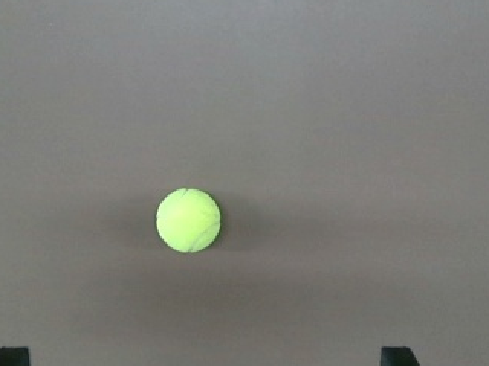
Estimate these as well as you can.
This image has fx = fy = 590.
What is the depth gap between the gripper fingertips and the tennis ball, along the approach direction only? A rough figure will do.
The tennis ball: 428 mm.
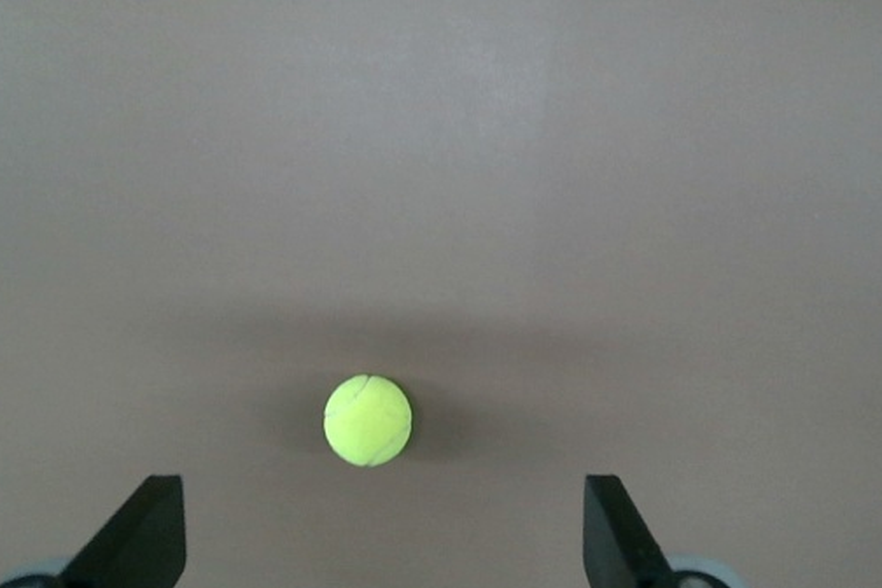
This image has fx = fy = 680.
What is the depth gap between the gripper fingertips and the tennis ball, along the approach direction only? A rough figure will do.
The tennis ball: 320 mm.
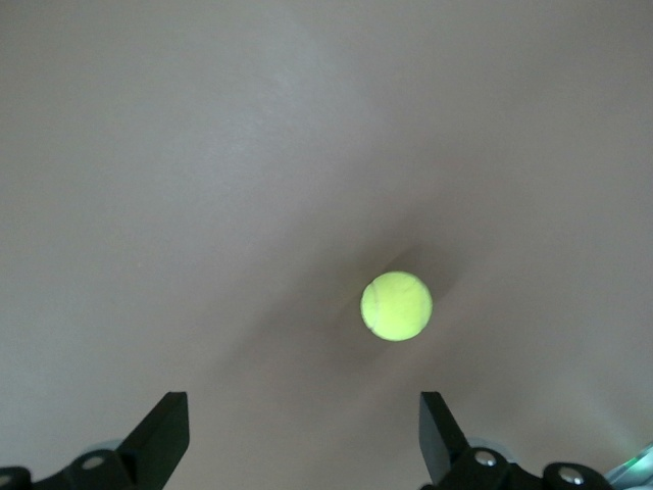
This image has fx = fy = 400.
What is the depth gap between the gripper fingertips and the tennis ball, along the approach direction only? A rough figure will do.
The tennis ball: 196 mm.
